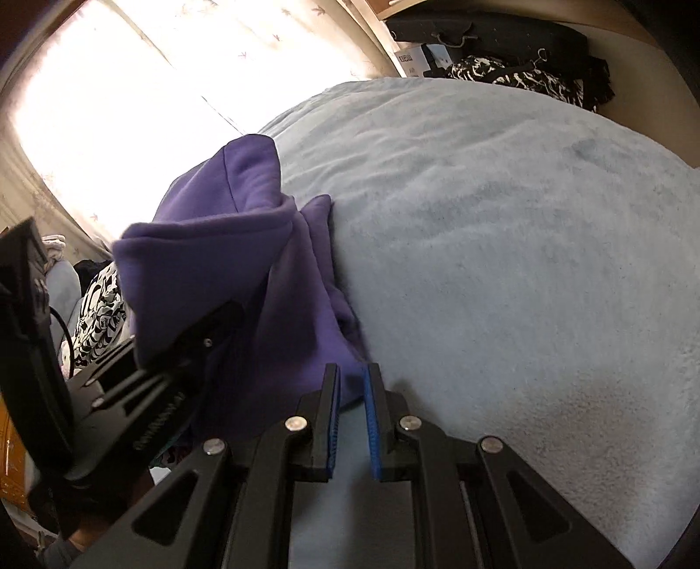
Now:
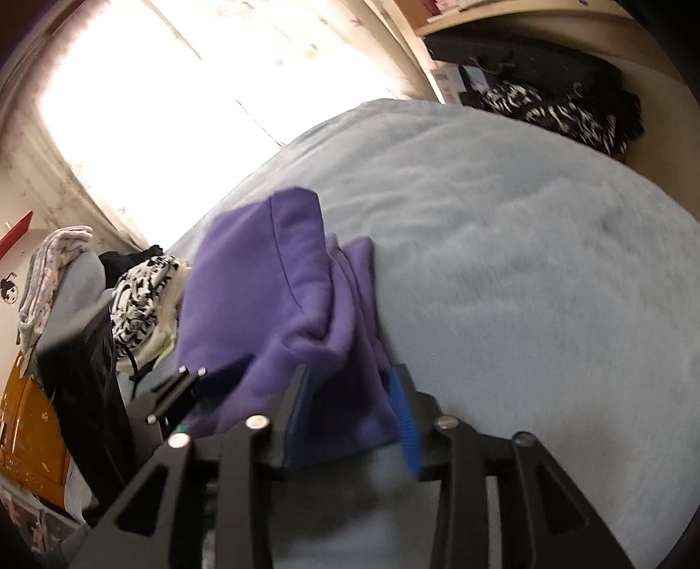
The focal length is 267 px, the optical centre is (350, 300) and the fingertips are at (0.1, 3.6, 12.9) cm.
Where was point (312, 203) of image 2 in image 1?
[267, 146]
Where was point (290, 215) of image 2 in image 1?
[244, 159]
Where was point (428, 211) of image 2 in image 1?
[388, 162]
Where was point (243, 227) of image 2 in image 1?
[195, 182]
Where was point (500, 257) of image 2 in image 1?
[467, 188]
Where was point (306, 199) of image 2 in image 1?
[260, 143]
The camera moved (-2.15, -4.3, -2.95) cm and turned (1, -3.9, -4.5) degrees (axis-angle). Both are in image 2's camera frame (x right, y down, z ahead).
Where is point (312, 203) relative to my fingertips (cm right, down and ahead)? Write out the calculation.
Match in image 1: (267, 146)
Lens distortion: too large to triangulate
Depth ≈ 27.0 cm
Right of the camera ≈ -4.1 cm
Down from the camera ≈ -10.4 cm
From the fingertips = (right, down, depth) - fingertips = (-4.1, -10.4, 27.0) - (0.1, 3.6, 12.9) = (-4.2, -14.0, 14.1) cm
Between the fingers? no
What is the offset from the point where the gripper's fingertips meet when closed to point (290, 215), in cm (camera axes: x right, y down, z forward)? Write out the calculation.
Match in image 1: (244, 159)
Lens distortion: too large to triangulate
Depth ≈ 25.6 cm
Right of the camera ≈ -6.1 cm
Down from the camera ≈ -8.6 cm
From the fingertips = (right, down, depth) - fingertips = (-6.1, -8.6, 25.6) - (0.1, 3.6, 12.9) = (-6.2, -12.2, 12.7) cm
Between the fingers? no
